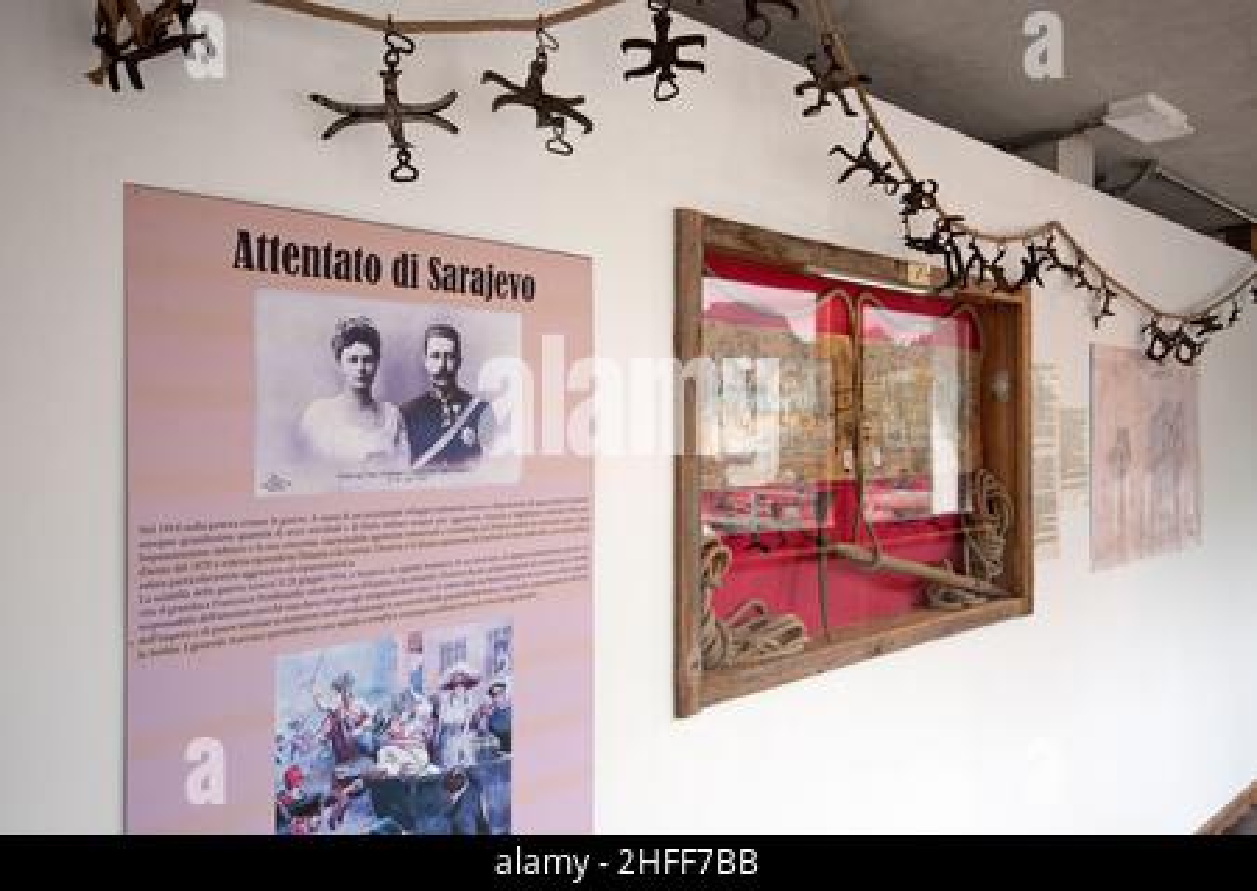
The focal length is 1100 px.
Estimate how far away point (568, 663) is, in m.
1.77
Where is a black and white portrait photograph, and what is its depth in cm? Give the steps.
Pixel: (375, 395)
Edge pixels: (258, 389), (498, 395)
Apparent size = √((498 − 258)² + (395 − 389)²) = 240 px
Physical size ≈ 34.1 cm
Depth = focal length × physical size ÷ apparent size = 1100 × 34.1 ÷ 240 = 156.3 cm
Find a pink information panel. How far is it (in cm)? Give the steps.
Pixel: (356, 529)
Edge pixels: (317, 216), (389, 830)
Apparent size = √((389 − 317)² + (830 − 216)²) = 618 px
Physical size ≈ 87.0 cm
Depth = focal length × physical size ÷ apparent size = 1100 × 87.0 ÷ 618 = 154.9 cm
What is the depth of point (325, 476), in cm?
151.8
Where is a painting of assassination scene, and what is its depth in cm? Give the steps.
Pixel: (398, 735)
Edge pixels: (275, 769), (509, 705)
Apparent size = √((509 − 275)² + (769 − 705)²) = 243 px
Physical size ≈ 35.2 cm
Depth = focal length × physical size ÷ apparent size = 1100 × 35.2 ÷ 243 = 159.3 cm
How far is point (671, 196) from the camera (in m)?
1.94
